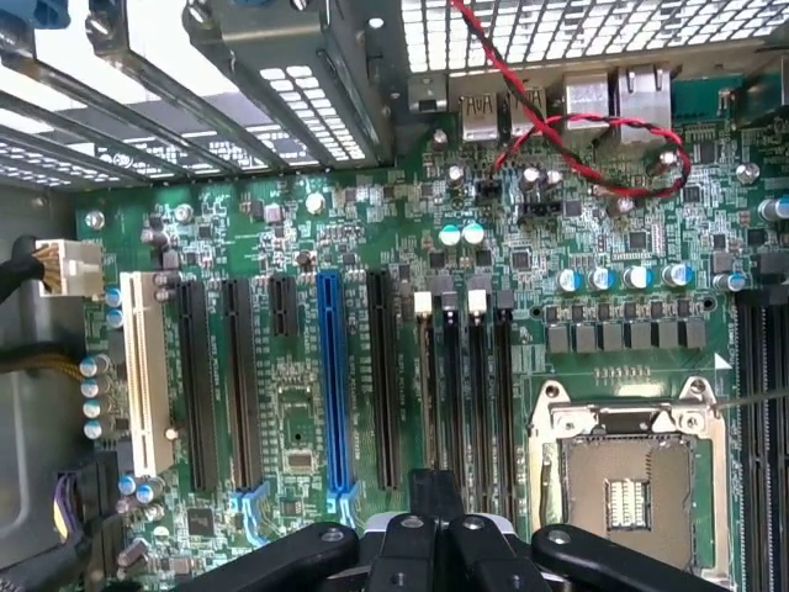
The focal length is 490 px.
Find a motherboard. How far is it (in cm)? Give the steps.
Pixel: (308, 338)
Edge pixels: (86, 334), (764, 334)
Apparent size = 764 - 86 = 678 px
True size ≈ 28.3 cm
Distance from the camera = focal length × true size / apparent size = 490 × 28.3 / 678 = 20.5 cm
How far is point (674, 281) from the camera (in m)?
0.18
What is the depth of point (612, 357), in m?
0.20
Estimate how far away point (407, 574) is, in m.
0.08
